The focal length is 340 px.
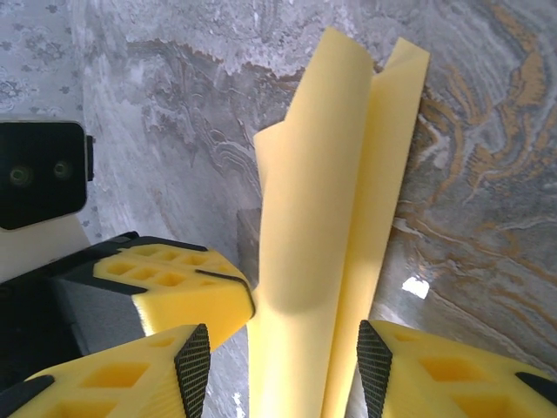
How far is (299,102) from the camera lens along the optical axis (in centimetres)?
9.1

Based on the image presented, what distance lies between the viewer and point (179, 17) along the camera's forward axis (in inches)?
7.41

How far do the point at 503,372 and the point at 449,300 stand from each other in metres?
0.027

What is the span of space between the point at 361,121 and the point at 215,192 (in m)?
0.116

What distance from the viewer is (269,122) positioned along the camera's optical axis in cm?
13.8

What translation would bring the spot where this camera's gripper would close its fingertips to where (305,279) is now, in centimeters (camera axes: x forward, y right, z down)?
(0.7, 0.6, -1.5)

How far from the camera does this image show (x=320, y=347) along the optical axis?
0.107 m

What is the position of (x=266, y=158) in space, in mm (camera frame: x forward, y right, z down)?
(141, -5, -21)

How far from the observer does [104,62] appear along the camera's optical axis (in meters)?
0.345

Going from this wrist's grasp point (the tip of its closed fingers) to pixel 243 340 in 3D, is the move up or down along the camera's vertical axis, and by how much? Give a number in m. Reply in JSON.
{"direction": "down", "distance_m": 0.039}

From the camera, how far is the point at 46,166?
0.139 meters

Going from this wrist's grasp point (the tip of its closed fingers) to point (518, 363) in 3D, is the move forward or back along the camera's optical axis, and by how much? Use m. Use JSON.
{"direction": "back", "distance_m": 0.028}

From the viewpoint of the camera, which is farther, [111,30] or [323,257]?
[111,30]

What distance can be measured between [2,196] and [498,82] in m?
0.159

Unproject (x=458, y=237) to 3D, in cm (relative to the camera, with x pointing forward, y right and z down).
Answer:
(8.3, 4.4, 0.7)

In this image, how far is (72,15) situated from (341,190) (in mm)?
512

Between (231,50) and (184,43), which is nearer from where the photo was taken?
(231,50)

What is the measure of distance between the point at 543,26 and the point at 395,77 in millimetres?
31

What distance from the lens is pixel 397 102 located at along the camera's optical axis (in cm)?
8.7

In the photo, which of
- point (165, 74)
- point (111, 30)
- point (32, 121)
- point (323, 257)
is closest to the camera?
point (323, 257)

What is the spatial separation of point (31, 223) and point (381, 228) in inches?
5.34

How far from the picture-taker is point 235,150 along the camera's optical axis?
16.3 centimetres

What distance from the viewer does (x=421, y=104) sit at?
8.5cm

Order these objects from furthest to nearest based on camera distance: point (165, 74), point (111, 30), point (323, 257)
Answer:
point (111, 30), point (165, 74), point (323, 257)

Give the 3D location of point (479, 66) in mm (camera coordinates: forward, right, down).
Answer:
(73, 43, -31)

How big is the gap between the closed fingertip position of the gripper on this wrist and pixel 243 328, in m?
0.103

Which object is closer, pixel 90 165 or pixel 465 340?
pixel 465 340
